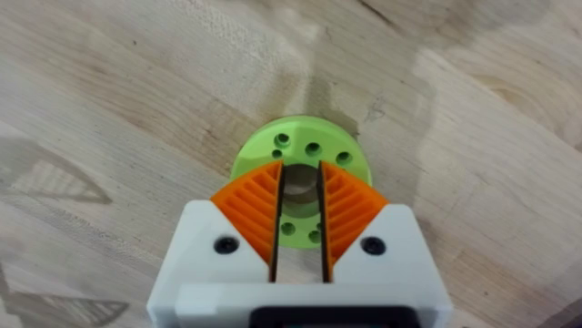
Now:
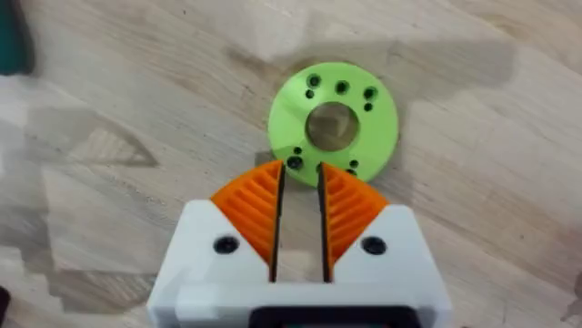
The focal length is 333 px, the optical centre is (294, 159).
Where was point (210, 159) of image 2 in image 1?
[169, 201]
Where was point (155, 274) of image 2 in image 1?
[115, 302]
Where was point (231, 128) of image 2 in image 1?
[191, 172]
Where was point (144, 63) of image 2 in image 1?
[89, 96]
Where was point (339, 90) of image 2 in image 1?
[310, 150]
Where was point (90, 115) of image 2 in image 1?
[31, 146]
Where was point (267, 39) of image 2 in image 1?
[233, 82]
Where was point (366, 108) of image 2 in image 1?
hidden
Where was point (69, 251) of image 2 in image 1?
[22, 276]
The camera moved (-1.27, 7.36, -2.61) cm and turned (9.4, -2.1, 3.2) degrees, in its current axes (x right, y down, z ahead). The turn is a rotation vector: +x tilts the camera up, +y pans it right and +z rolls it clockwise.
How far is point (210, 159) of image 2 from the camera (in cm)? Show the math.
Same point in image 1: (169, 201)
Lens distortion: small
Without the rotation = (169, 201) rotated by (-9.4, 2.1, -3.2) degrees = (183, 264)
Parallax in y = 264 - 159 = 105 px
Pixels from centre = 264 - 159 = 105 px
Depth = (focal length * move down - pixels from centre * move ahead) / parallax = (333 * 7.36 - 105 * (-2.61)) / 105 = (2450.88 - (-274.05)) / 105 = 2724.93 / 105 = 26.0 cm
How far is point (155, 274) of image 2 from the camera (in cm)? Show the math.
Same point in image 1: (115, 302)
Lens distortion: small
Without the rotation = (115, 302) rotated by (-9.4, 2.1, -3.2) degrees = (125, 379)
Parallax in y = 379 - 274 = 105 px
Pixels from centre = 379 - 159 = 220 px
Depth = (focal length * move down - pixels from centre * move ahead) / parallax = (333 * 7.36 - 220 * (-2.61)) / 105 = (2450.88 - (-574.2)) / 105 = 3025.08 / 105 = 28.8 cm
